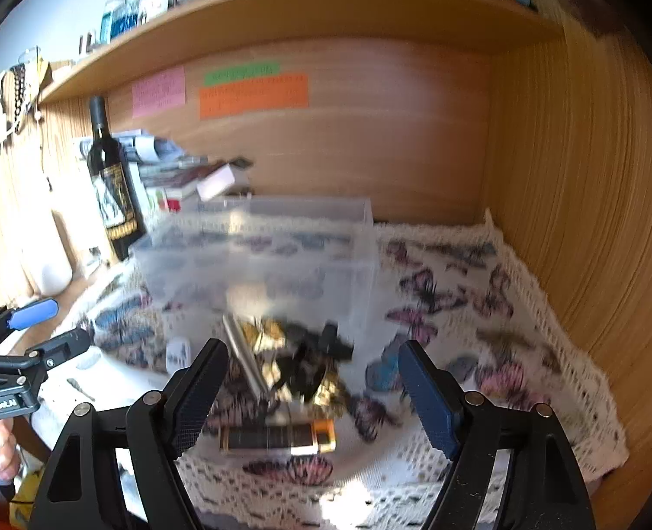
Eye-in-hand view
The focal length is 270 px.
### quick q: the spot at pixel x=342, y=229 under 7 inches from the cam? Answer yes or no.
no

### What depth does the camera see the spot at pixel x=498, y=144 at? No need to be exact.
13 inches

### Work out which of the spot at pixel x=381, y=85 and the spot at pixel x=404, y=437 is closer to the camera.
the spot at pixel x=404, y=437

